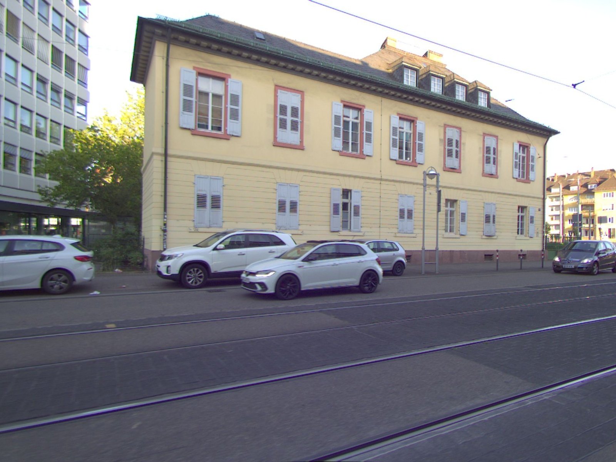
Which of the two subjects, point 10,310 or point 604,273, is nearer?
point 10,310

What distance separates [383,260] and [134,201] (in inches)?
725

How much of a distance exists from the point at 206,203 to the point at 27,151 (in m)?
25.9

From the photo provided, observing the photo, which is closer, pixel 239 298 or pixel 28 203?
pixel 239 298

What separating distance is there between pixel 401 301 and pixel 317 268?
2606 millimetres

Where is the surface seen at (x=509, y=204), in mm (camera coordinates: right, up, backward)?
(13587, 1712, -24770)

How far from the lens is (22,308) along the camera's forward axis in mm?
8013

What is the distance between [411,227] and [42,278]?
1656cm

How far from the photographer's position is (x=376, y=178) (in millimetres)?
19640

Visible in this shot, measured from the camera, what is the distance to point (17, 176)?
103 feet

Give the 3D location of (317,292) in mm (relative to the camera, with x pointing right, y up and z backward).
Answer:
(251, -1588, -10282)

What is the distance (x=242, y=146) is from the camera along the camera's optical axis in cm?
1639

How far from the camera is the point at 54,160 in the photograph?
79.7 feet

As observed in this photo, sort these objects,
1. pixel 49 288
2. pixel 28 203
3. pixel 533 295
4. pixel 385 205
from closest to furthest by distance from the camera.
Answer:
1. pixel 533 295
2. pixel 49 288
3. pixel 385 205
4. pixel 28 203

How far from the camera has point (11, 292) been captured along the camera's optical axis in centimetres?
1002

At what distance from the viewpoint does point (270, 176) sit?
17.0m

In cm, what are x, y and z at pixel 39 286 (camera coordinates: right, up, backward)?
(-742, -148, -1095)

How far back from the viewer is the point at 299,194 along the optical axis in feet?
58.0

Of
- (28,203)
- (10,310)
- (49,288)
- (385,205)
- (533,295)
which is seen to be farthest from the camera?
(28,203)

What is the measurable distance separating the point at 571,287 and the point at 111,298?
40.2ft

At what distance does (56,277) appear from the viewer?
1016cm

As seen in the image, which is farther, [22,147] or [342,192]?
[22,147]

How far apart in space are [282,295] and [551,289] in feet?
24.0
